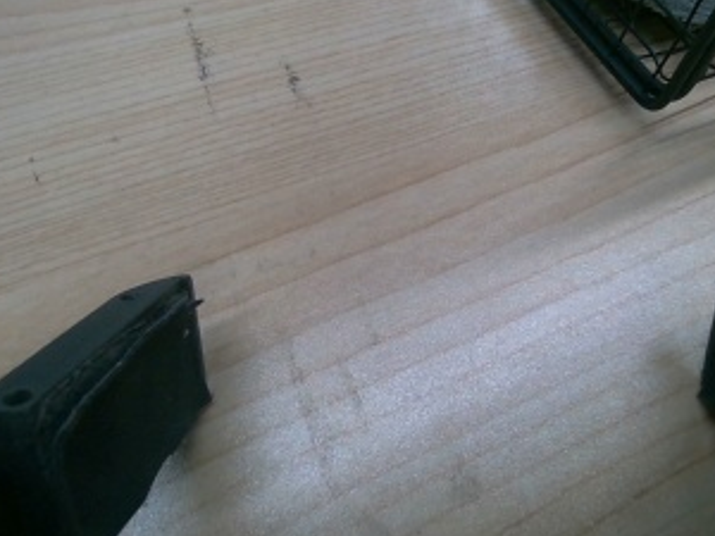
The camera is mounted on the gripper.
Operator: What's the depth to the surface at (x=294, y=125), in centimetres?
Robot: Estimated at 12.6 centimetres.
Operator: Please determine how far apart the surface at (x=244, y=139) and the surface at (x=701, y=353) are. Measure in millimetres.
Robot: It comes to 108 millimetres.
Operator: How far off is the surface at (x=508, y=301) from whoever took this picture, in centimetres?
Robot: Maybe 10.2 centimetres.
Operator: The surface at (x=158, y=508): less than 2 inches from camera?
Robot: no
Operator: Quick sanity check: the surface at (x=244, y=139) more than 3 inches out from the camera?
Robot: yes
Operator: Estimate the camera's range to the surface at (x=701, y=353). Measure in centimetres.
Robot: Roughly 9.4 centimetres from the viewpoint.
